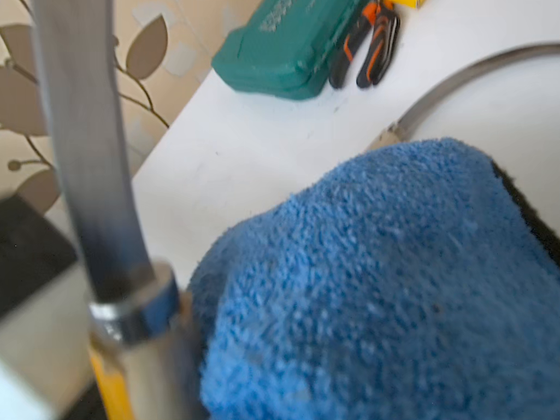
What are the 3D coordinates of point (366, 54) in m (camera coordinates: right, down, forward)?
(0.103, -0.173, 0.415)

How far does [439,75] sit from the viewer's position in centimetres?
34.7

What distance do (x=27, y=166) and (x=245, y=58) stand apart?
39.0cm

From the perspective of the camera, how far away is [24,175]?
0.585 m

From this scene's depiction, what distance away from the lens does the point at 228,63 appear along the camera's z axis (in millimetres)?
485

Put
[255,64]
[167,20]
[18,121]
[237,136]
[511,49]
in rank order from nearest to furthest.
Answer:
1. [511,49]
2. [255,64]
3. [237,136]
4. [18,121]
5. [167,20]

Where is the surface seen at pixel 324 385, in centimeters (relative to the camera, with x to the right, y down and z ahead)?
(0.7, 2.6, 6.3)

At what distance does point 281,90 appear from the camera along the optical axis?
0.435 meters

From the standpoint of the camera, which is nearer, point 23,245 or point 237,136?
point 23,245

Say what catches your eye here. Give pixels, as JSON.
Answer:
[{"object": "rag", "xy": [406, 324]}]

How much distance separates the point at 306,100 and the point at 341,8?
0.357ft

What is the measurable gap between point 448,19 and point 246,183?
280mm

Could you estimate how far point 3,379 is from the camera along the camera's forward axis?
7.8cm

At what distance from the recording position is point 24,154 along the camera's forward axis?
22.58 inches

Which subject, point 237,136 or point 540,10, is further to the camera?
point 237,136

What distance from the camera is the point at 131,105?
24.99 inches

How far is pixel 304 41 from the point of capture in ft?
1.311

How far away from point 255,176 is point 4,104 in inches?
15.83
